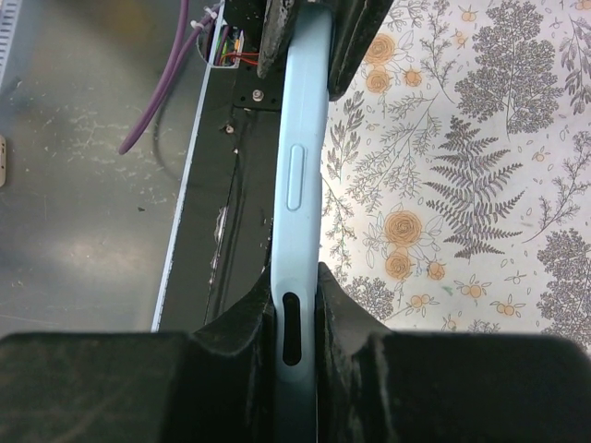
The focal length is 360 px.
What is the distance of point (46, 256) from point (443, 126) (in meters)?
0.53

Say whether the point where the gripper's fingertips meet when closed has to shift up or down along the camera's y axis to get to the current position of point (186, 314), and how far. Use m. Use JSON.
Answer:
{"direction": "down", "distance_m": 0.088}

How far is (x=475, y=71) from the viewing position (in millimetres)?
400

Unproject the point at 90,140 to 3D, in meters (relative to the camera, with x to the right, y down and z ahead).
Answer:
(-0.288, -0.117, 0.494)

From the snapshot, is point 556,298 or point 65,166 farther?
point 65,166

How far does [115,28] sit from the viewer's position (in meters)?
0.51

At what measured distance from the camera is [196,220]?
44.5 cm

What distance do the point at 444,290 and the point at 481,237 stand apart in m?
0.07

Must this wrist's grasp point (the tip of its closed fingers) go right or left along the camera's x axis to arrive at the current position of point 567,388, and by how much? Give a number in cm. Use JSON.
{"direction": "right", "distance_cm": 2.5}

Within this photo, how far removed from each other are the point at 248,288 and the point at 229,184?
0.420 feet

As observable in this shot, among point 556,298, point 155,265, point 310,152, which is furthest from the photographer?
point 155,265

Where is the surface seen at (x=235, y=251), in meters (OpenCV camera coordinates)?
(-0.077, 0.031, 0.433)

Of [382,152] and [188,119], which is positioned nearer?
[382,152]

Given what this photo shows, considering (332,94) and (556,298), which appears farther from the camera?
(556,298)

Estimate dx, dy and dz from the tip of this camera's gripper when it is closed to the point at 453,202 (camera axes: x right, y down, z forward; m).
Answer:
(0.169, -0.044, 0.240)

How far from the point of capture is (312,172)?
3.91 inches

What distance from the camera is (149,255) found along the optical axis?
455mm

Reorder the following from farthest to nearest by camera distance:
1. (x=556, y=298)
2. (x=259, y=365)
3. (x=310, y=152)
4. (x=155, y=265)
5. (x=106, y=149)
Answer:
(x=106, y=149) > (x=155, y=265) > (x=556, y=298) > (x=310, y=152) > (x=259, y=365)

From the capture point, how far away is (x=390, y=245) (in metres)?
0.40

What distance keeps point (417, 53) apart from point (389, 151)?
12.1 cm

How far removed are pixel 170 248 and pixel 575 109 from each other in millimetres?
481

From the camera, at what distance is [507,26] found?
15.68 inches

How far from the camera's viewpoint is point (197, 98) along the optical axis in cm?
46.8

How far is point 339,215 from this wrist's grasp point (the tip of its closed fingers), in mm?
270

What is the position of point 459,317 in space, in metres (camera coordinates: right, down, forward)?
(0.167, 0.096, 0.375)

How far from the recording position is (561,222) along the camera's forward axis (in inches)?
14.37

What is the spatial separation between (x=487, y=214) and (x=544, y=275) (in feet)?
0.27
